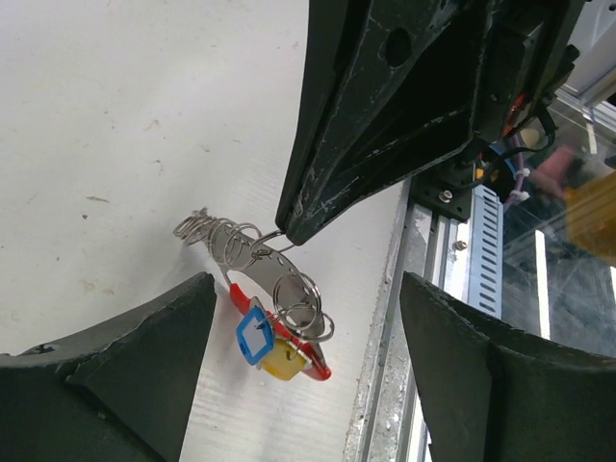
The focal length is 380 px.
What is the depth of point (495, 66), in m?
0.113
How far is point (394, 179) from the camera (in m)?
0.147
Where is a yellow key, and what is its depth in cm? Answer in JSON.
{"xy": [283, 363], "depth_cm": 18.4}
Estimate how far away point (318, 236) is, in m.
0.328
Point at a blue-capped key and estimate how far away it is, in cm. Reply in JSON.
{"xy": [255, 332], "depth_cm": 18.6}
